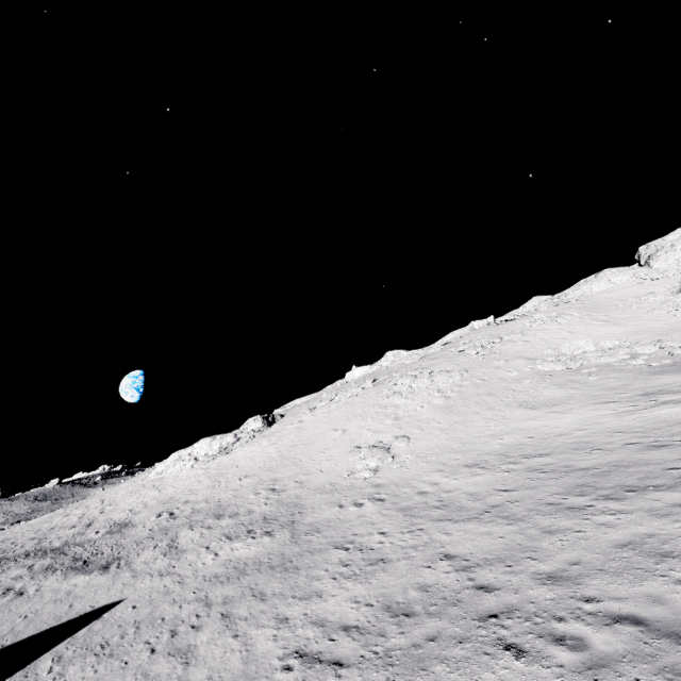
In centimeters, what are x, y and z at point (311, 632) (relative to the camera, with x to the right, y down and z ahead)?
(-80, 803, 936)

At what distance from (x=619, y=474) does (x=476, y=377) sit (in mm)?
18369

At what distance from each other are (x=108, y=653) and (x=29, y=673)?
2.60 meters

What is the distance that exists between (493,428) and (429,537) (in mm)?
11425

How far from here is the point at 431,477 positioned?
17.8 meters

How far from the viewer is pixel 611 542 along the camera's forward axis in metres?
9.05

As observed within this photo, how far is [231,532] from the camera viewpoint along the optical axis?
1838 cm

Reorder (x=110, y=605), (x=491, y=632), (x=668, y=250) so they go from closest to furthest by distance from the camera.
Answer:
(x=491, y=632) < (x=110, y=605) < (x=668, y=250)

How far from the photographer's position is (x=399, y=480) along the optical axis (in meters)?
18.6

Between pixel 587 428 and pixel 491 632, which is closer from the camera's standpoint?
pixel 491 632

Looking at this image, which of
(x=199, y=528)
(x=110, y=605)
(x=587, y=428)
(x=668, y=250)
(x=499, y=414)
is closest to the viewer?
(x=110, y=605)

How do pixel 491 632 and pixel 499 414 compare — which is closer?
pixel 491 632

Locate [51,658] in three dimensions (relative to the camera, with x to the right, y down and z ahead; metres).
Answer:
(-9.67, 10.63, 11.40)

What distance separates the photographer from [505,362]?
32.0 metres

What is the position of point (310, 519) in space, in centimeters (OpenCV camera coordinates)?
(-153, 905, 1719)

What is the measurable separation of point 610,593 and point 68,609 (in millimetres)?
19630

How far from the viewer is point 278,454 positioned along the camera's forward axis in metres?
29.8

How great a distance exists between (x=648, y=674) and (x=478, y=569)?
443cm

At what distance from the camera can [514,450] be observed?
17.8m

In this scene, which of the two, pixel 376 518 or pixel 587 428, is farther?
pixel 587 428

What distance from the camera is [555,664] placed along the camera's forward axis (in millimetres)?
6254

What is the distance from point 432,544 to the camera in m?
11.8

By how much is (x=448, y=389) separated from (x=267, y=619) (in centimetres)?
2294
